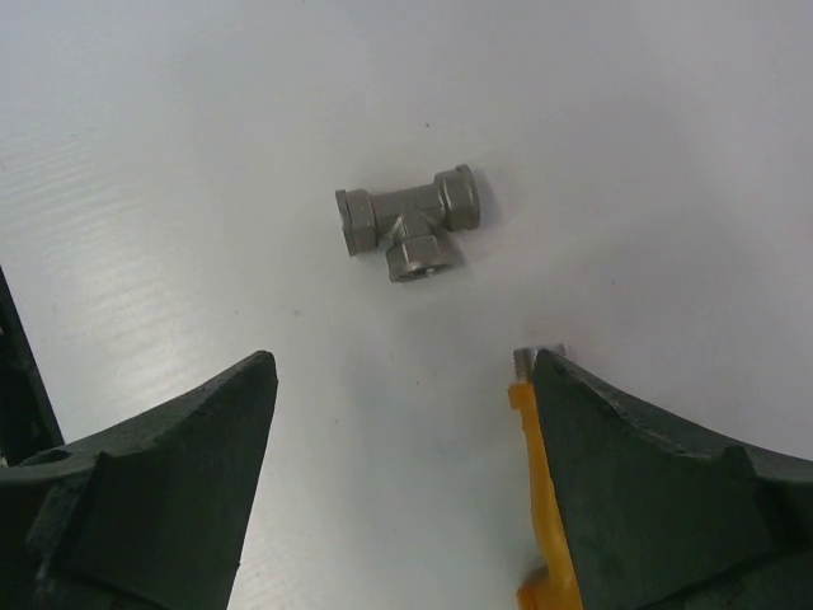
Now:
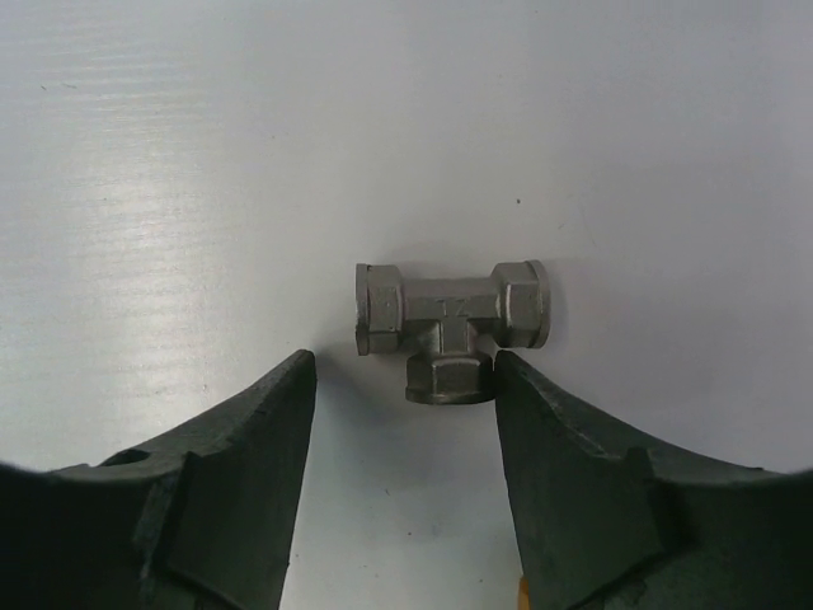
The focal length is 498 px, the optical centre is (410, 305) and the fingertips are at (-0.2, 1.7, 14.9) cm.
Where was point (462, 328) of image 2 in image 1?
[418, 216]
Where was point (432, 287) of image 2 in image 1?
[390, 195]
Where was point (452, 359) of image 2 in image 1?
[415, 238]
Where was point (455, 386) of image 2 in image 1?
[422, 255]
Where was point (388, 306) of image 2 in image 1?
[362, 209]
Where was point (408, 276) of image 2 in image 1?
[373, 193]
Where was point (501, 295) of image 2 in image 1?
[440, 189]
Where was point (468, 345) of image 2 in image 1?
[425, 227]
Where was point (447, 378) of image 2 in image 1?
[415, 251]
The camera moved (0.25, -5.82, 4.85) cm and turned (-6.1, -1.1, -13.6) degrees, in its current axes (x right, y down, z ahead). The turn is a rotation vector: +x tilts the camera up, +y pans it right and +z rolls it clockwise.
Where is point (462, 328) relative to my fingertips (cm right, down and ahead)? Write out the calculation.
Same point in image 1: (418, 216)
Lens distortion: small
Without the rotation = (418, 216) rotated by (6.1, 1.1, 13.6) degrees = (455, 166)
Shift in y = 166 - 328 = -162 px
Pixels from centre = 166 - 305 = -139 px
Depth = (focal length * move down - pixels from centre * move ahead) / shift = (498 * (-5.82) - (-139) * 4.85) / (-162) = (-2898.36 - (-674.15)) / (-162) = -2224.21 / (-162) = 13.7 cm
Right of the camera = (x - centre x) * depth / focal length = (462 - 410) * 13.7 / 498 = 1.4 cm
Down from the camera = (y - centre y) * depth / focal length = (328 - 305) * 13.7 / 498 = 0.6 cm
Offset = (right, down, depth) - fingertips = (1.4, 0.6, 13.7) - (-0.2, 1.7, 14.9) = (1.6, -1.1, -1.2) cm
Between the fingers? maybe
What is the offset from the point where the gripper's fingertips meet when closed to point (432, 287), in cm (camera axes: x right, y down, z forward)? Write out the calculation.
Same point in image 1: (390, 195)
Lens distortion: small
Without the rotation = (390, 195) rotated by (6.1, 1.1, 13.6) degrees = (433, 138)
Shift in y = 138 - 287 = -149 px
Pixels from centre = 138 - 305 = -167 px
Depth = (focal length * move down - pixels from centre * move ahead) / shift = (498 * (-5.82) - (-167) * 4.85) / (-149) = (-2898.36 - (-809.95)) / (-149) = -2088.41 / (-149) = 14.0 cm
Right of the camera = (x - centre x) * depth / focal length = (432 - 410) * 14.0 / 498 = 0.6 cm
Down from the camera = (y - centre y) * depth / focal length = (287 - 305) * 14.0 / 498 = -0.5 cm
Offset = (right, down, depth) - fingertips = (0.6, -0.5, 14.0) - (-0.2, 1.7, 14.9) = (0.8, -2.2, -0.9) cm
Between the fingers? no
